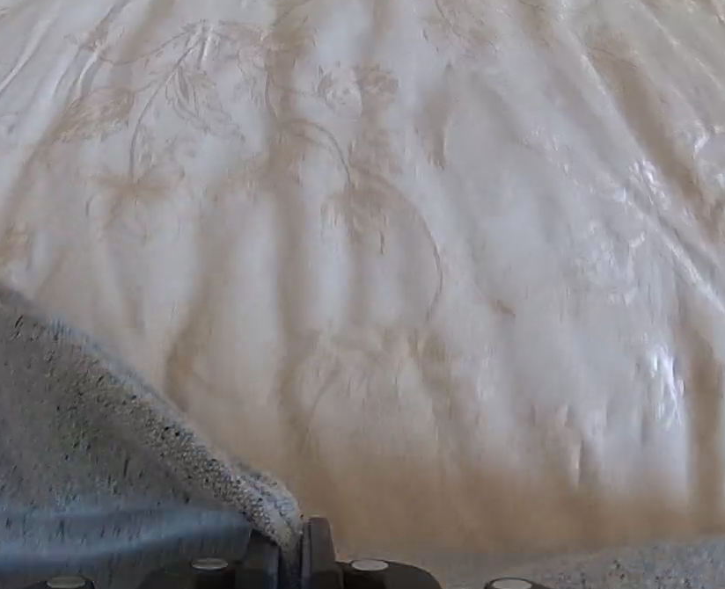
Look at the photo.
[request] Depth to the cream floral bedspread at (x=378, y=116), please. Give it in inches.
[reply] 17.3
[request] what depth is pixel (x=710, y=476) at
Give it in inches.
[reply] 13.1
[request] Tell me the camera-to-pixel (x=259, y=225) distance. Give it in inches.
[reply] 14.8
